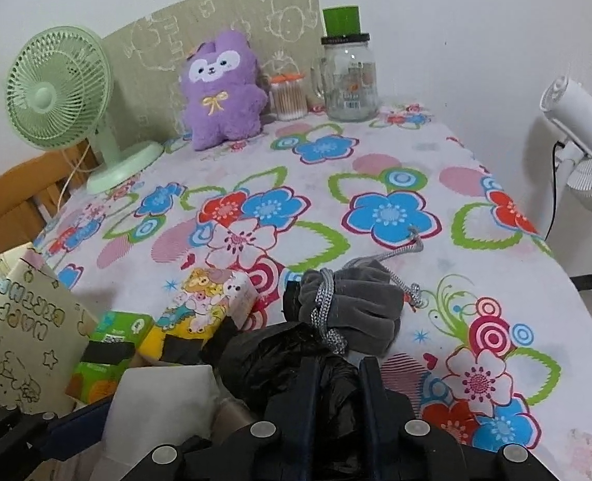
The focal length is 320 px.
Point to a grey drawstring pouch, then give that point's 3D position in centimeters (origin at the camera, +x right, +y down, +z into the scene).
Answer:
(366, 304), at (3.5, 3.2, 15.6)

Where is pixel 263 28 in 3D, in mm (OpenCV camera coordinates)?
(-75, -404, 508)

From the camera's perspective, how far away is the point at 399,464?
60 millimetres

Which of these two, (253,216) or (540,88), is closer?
(253,216)

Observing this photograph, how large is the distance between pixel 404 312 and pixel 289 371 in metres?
0.089

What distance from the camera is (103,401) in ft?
0.405

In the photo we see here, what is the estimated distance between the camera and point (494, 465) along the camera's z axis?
5.3 centimetres

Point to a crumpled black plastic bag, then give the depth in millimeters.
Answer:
(278, 352), 141 millimeters

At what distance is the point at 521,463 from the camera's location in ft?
0.154

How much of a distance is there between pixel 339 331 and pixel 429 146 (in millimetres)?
303

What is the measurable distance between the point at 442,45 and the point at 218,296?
0.610 m

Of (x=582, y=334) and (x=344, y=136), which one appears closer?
(x=582, y=334)

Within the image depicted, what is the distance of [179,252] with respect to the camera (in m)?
0.287

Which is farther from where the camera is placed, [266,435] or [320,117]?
[320,117]

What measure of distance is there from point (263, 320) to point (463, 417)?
135 mm

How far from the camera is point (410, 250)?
22.7 cm

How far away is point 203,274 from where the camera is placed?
215 mm

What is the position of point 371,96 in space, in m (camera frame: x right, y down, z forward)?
(0.111, -0.229, 0.455)

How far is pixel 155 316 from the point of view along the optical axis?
0.228 meters
